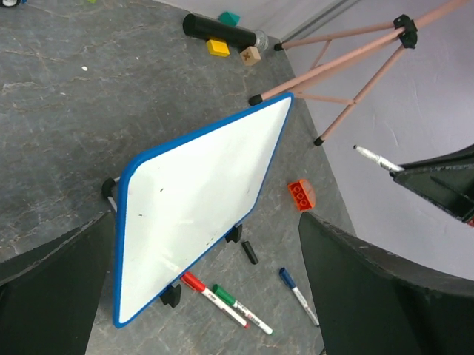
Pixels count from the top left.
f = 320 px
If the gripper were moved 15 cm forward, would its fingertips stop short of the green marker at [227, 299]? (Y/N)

N.

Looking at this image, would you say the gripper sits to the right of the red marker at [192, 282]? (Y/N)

Y.

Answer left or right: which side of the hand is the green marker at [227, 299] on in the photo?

Right.

